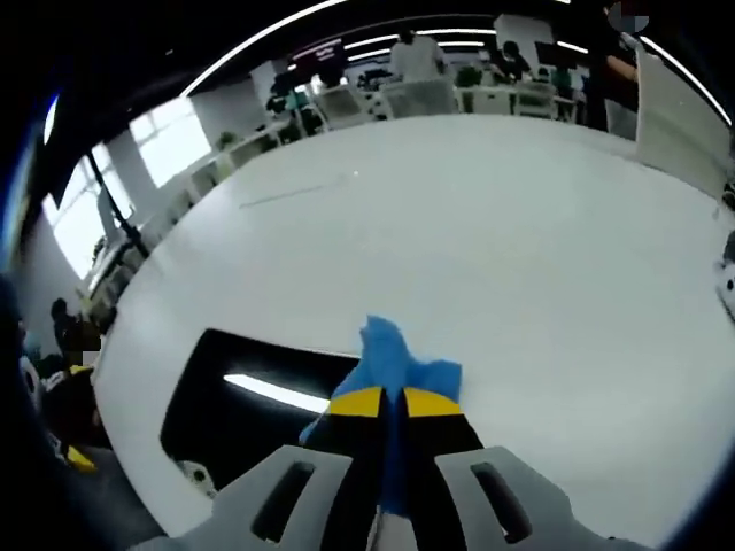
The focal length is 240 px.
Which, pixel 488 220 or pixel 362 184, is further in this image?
pixel 362 184

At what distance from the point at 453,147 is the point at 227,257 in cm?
48.5

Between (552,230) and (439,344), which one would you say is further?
(552,230)

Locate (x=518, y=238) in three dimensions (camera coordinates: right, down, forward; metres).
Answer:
(0.145, -0.045, 0.225)

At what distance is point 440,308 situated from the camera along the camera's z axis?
190mm

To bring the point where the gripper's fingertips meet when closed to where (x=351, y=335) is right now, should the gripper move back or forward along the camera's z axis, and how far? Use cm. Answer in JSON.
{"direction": "forward", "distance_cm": 6.2}

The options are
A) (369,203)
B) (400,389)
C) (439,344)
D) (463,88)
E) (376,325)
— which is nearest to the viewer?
(400,389)

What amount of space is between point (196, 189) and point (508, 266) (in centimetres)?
491.3

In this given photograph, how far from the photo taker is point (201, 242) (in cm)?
41.2

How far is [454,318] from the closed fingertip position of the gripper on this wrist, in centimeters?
7.5

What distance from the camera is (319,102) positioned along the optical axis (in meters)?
1.565

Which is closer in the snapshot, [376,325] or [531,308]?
[376,325]

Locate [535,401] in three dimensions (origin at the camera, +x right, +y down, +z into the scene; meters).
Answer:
(0.101, 0.079, 0.121)

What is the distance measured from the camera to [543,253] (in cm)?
20.4

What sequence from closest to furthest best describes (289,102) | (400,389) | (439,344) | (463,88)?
(400,389), (439,344), (463,88), (289,102)

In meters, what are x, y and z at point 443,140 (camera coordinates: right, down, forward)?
(0.148, -0.334, 0.493)

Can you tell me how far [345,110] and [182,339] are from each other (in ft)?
6.609

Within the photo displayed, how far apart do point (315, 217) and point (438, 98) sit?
1380 mm

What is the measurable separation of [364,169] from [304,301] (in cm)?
32.2

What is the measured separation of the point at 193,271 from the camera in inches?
13.23

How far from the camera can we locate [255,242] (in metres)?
0.335

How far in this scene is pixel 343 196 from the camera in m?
0.366

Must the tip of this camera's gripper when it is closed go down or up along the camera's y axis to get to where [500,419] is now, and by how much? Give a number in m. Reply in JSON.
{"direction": "down", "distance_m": 0.032}

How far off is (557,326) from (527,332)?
28mm

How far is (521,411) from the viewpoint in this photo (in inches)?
4.72

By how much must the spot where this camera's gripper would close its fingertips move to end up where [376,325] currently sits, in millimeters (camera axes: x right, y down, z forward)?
(-14, -30, 7)

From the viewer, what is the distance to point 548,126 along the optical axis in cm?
55.6
